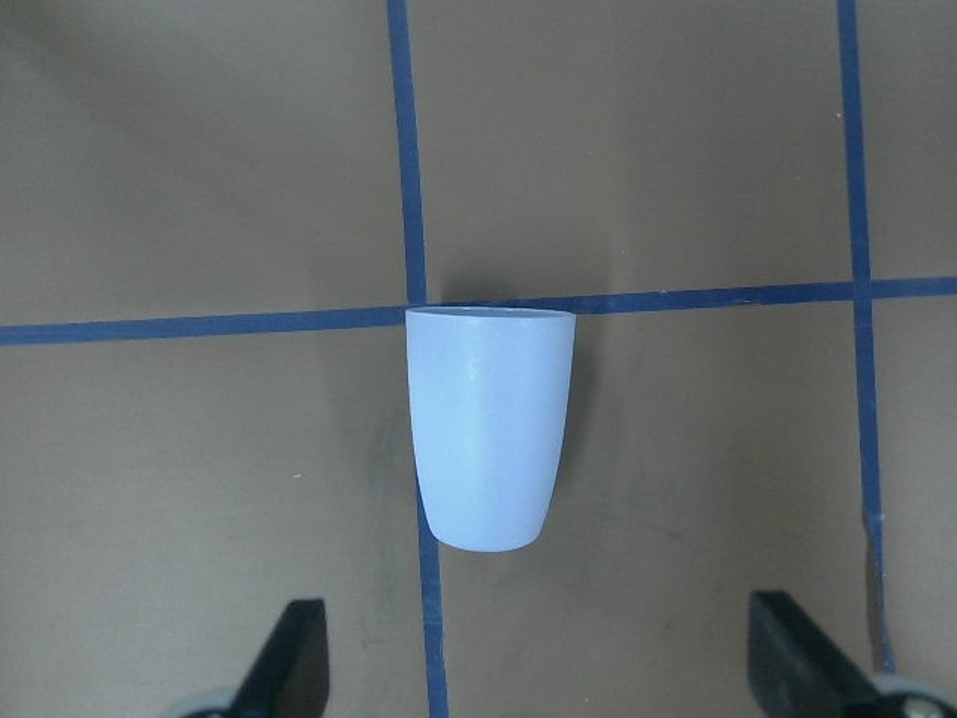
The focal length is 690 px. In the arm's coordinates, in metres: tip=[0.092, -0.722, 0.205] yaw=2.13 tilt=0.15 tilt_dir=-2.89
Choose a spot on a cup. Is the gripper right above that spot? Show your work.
Cup: at (489, 367)
Where the gripper would land: (497, 509)
Offset right in the image: about -0.003 m
Offset up in the image: about 0.061 m
Image right, in the arm's axes = (cos(yaw), sin(yaw)) = (cos(2.13), sin(2.13)) = (-0.531, 0.848)
Image up, in the arm's axes = (-sin(yaw), cos(yaw)) = (-0.848, -0.531)
Move = offset right * image right + offset up * image up = -0.003 * (-0.531, 0.848) + 0.061 * (-0.848, -0.531) = (-0.050, -0.035) m
Target = tip + move = (0.092, -0.722) + (-0.050, -0.035) = (0.042, -0.757) m
Distance to move = sqrt((-0.050)^2 + (-0.035)^2) = 0.061 m
Lined up (within 0.02 m)? 0.061 >= 0.02, so no
